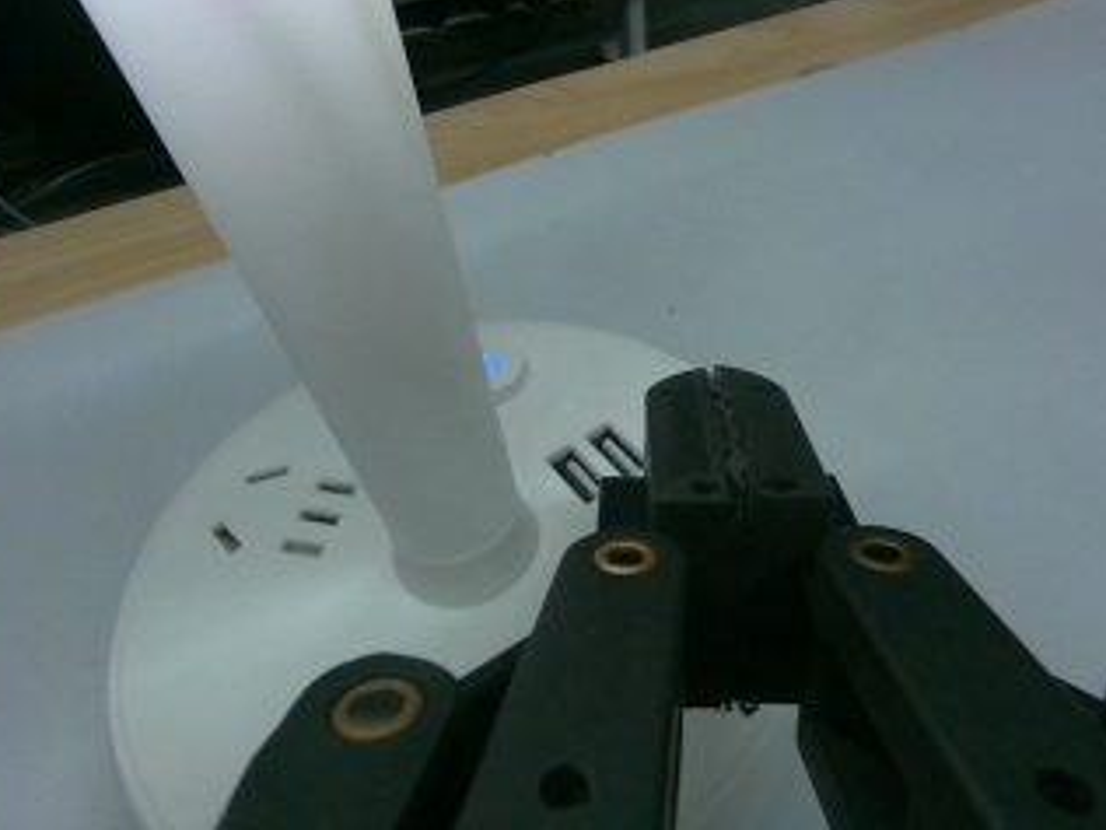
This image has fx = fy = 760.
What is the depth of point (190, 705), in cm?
11.2
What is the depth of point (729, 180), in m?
0.256
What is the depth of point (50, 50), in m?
1.290
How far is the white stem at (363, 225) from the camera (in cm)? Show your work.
Physical span ≈ 2.3 cm
Opposite edges: (250, 291), (438, 182)
Span in the image = √((438 − 250)² + (291 − 182)²) = 217 px
Depth = focal length × physical span ÷ span in the image = 760 × 2.3 ÷ 217 = 8.1 cm
